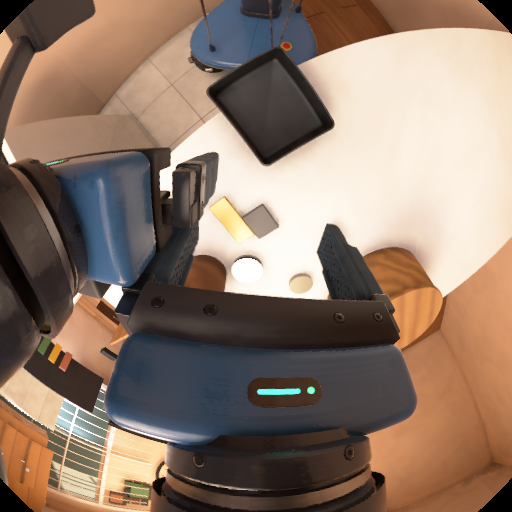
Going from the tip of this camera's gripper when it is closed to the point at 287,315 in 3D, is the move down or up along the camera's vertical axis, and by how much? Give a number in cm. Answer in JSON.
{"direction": "down", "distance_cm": 3.9}

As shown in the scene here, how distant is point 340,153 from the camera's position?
286 mm

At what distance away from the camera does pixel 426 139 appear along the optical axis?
0.248 meters

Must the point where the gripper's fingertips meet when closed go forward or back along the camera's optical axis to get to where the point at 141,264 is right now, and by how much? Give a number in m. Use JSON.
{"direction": "back", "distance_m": 0.080}

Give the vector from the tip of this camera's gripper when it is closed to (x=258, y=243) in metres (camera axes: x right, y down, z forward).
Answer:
(0.000, -0.004, 0.231)

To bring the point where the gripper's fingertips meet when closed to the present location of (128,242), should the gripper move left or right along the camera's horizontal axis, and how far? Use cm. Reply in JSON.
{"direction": "left", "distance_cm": 4.8}

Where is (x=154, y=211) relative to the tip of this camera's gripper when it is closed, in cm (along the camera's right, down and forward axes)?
(-4.9, 0.0, -7.1)

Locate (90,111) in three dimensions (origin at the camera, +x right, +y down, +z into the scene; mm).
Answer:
(-1013, -885, 726)

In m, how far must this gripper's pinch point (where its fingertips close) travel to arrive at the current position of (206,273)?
0.225

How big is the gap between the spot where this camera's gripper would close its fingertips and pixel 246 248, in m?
0.239

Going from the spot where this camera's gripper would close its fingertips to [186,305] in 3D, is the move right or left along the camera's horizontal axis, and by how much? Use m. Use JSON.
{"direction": "left", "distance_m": 0.026}

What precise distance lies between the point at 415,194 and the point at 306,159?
24.8 centimetres

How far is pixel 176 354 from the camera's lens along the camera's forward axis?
1.83 inches

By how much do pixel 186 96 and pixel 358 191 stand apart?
110.7 centimetres

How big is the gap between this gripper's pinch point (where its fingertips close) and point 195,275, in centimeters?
22.3

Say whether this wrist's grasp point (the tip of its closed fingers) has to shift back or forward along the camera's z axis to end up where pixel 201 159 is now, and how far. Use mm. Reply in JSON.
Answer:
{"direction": "back", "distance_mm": 42}

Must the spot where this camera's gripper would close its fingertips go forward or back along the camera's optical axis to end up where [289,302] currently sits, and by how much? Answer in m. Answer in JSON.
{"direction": "back", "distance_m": 0.084}

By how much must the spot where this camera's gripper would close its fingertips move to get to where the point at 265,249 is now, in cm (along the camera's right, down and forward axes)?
(1.4, 0.7, 23.9)

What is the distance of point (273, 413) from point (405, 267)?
1.377 ft

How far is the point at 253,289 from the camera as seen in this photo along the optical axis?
450 mm
